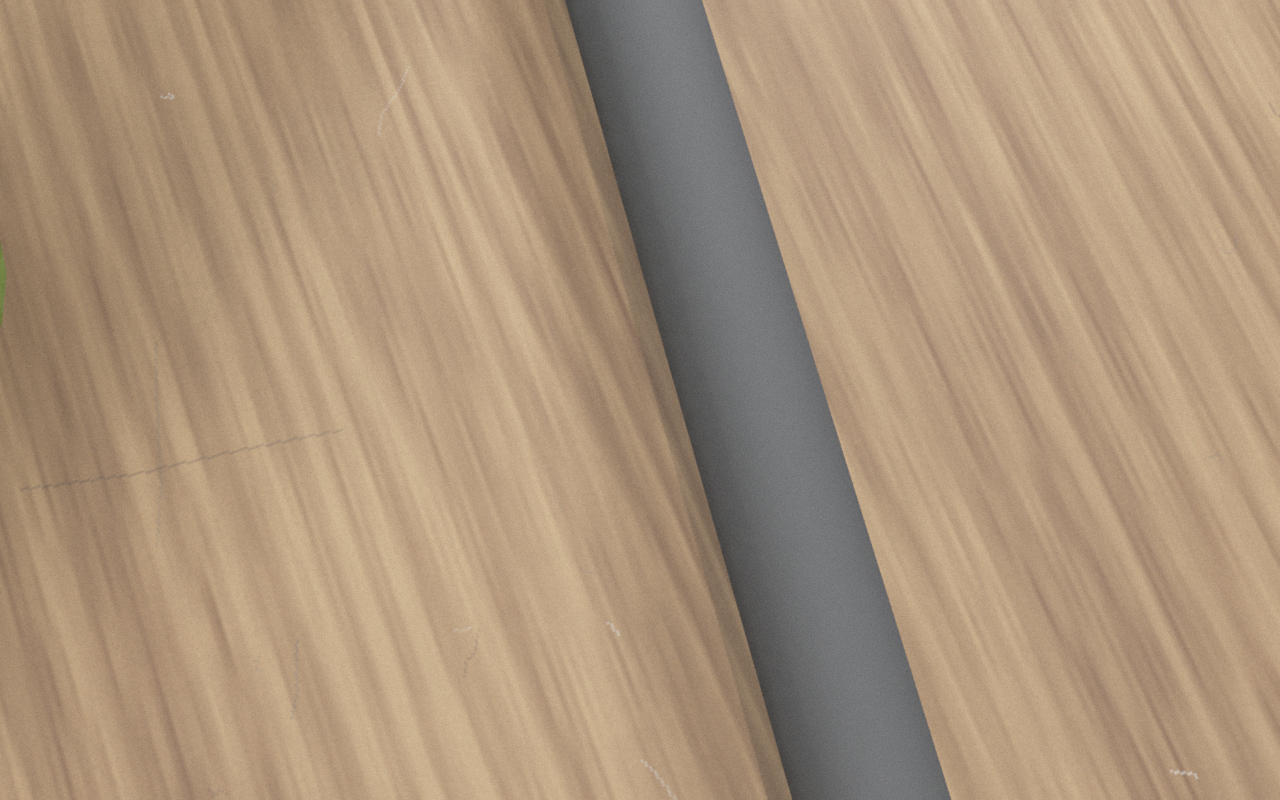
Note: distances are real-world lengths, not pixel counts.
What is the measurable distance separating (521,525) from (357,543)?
2.9cm

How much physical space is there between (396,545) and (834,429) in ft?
0.263

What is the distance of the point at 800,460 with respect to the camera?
24.2 centimetres

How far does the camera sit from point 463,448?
0.880ft

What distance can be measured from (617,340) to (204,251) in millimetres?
80

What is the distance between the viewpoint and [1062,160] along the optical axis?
11.22 inches

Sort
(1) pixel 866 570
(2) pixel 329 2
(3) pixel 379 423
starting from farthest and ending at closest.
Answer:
(2) pixel 329 2 > (3) pixel 379 423 > (1) pixel 866 570

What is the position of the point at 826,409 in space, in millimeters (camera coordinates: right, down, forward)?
(32, 2, 251)

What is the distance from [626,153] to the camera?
262 millimetres

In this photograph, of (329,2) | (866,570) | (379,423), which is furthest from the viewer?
(329,2)

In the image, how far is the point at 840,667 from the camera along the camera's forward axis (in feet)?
0.766

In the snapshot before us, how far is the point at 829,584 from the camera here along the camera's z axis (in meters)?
0.237

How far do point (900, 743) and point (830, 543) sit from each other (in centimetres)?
3.3

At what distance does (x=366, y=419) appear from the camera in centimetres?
26.9

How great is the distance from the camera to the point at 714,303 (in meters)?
0.250

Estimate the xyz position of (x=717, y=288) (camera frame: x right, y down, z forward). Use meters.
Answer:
(0.013, -0.019, 0.250)

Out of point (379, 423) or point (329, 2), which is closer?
point (379, 423)

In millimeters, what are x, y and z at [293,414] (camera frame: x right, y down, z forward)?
(-63, 3, 270)

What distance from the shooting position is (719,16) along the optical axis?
292 mm

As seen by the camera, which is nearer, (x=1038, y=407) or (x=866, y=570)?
(x=866, y=570)

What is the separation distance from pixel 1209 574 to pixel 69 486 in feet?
0.672

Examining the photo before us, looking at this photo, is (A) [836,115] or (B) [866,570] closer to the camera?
(B) [866,570]
